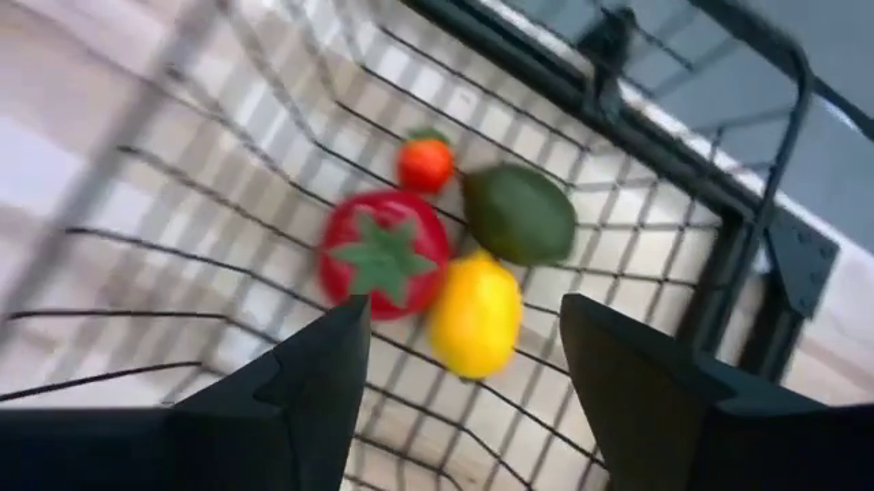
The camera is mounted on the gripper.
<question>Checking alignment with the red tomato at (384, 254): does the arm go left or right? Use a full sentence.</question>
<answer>With the gripper as reference, the red tomato at (384, 254) sits to the left.</answer>
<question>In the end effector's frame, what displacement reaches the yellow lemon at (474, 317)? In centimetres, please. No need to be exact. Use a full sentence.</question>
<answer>Using the gripper's own axes, the move from the fingertips to the yellow lemon at (474, 317) is 1 cm to the right, 6 cm down and 10 cm forward.</answer>
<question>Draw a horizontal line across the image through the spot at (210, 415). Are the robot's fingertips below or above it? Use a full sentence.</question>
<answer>The robot's fingertips appear above the spot at (210, 415) in the image.</answer>
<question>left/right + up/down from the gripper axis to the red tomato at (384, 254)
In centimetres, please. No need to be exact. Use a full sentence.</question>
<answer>Aligning the claw with the red tomato at (384, 254) in the gripper frame takes 3 cm to the left and 2 cm down.</answer>
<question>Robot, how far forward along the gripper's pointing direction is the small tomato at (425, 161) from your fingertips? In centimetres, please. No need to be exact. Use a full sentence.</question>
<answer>Along the tool axis, the small tomato at (425, 161) sits beyond the tool tip by 15 cm.</answer>
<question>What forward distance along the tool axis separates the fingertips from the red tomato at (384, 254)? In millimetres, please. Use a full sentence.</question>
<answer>The fingertips would come level with the red tomato at (384, 254) after a forward move of 92 mm.</answer>
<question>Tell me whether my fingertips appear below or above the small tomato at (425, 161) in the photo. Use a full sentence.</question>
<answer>In the photo, the fingertips are below the small tomato at (425, 161).</answer>
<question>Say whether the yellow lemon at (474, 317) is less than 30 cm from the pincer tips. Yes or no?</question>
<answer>yes</answer>
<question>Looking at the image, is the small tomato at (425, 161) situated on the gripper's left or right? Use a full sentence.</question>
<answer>From the hand's current position, the small tomato at (425, 161) is to the left.</answer>
